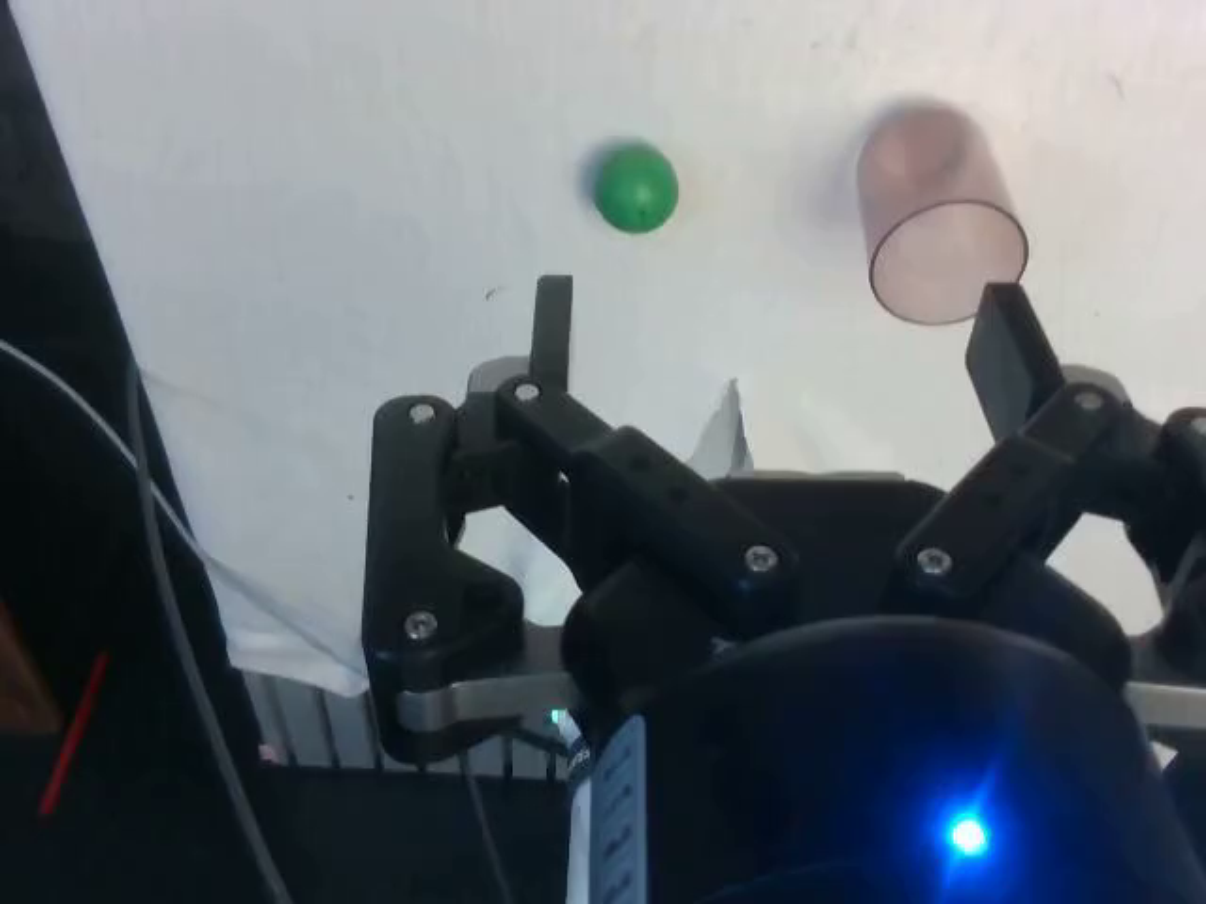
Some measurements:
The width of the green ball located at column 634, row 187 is 0.042 m.
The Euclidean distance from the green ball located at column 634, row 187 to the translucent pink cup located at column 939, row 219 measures 0.150 m.
